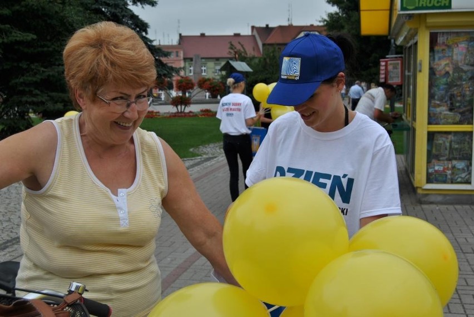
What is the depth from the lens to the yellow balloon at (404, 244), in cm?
162.7
